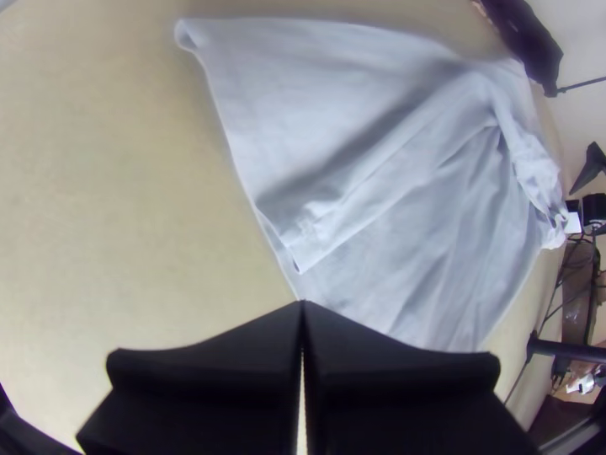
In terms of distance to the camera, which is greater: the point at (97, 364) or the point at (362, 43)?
the point at (362, 43)

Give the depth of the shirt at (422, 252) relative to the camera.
about 241 millimetres

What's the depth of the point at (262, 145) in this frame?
about 178 millimetres

